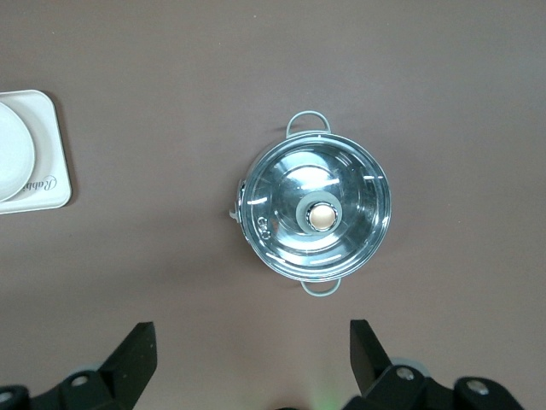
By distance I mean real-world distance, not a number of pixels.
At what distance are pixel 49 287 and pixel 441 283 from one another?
0.801m

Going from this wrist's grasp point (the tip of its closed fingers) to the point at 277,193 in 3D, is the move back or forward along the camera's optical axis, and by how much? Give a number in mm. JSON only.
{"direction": "forward", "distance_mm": 429}

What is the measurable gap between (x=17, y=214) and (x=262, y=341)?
1.795ft

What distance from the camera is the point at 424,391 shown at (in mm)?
97

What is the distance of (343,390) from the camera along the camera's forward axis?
71.5 cm

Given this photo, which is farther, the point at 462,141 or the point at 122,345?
the point at 462,141

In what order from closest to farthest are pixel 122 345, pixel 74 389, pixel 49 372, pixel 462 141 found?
1. pixel 74 389
2. pixel 122 345
3. pixel 462 141
4. pixel 49 372

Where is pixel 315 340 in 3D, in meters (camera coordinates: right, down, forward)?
(0.084, 0.283, 0.694)

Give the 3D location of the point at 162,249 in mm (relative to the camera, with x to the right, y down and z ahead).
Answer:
(-224, 87, 656)

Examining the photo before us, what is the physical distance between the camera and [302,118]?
624 millimetres

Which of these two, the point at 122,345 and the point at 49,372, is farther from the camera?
the point at 49,372

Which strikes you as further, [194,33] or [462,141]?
[462,141]

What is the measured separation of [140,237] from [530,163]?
30.95 inches

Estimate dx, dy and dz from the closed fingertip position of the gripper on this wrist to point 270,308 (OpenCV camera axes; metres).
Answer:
(0.002, 0.152, 0.518)

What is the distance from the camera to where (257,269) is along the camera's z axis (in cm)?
66.8

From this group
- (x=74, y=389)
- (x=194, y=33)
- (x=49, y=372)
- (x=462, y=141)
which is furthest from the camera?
(x=49, y=372)

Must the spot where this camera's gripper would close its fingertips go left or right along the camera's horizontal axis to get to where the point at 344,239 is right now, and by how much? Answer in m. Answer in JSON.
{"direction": "right", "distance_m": 0.132}

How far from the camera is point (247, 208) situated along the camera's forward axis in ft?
1.787

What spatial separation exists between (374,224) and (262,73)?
0.339 m

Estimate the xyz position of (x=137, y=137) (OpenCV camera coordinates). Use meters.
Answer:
(-0.259, -0.131, 0.621)

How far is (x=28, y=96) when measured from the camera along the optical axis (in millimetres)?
598

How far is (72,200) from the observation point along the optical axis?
635mm

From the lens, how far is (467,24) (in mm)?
604

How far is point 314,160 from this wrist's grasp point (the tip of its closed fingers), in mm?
458

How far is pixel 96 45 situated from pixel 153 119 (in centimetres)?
16.2

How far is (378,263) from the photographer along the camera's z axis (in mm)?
673

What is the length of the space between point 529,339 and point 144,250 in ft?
2.742
